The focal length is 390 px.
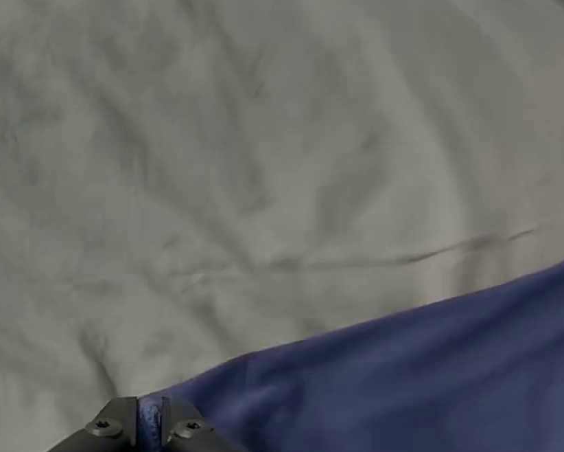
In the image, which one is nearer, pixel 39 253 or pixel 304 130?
pixel 39 253

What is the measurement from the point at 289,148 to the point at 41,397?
0.612ft

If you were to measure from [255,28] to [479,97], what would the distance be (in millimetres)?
228

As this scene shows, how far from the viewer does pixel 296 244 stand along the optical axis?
0.658ft

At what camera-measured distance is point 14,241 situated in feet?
0.50

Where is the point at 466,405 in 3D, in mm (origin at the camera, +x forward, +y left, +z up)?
(178, -100, -87)

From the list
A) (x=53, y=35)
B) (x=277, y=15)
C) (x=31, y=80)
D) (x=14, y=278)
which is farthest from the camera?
(x=277, y=15)

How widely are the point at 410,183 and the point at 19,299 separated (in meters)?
0.23

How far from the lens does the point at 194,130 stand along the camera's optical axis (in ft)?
0.72

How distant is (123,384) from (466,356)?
0.17 metres

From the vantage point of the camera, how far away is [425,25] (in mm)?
411

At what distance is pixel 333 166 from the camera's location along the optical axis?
237 millimetres

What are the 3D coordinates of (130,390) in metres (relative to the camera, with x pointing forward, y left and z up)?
(0.141, 0.058, -0.068)

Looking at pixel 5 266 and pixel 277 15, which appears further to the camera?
pixel 277 15

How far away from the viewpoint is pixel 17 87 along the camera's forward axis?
0.20 m

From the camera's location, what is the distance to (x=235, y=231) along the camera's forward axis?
0.634 ft

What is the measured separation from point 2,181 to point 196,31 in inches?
7.43

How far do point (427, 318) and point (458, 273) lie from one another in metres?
0.06

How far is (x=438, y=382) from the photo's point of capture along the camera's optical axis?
178 millimetres

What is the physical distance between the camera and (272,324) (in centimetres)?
17.5

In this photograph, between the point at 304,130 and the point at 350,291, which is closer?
the point at 350,291

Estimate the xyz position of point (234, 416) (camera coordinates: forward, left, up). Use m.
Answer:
(0.145, 0.015, -0.076)

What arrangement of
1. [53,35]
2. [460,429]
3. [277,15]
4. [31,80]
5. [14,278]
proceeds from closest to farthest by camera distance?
[14,278] → [460,429] → [31,80] → [53,35] → [277,15]
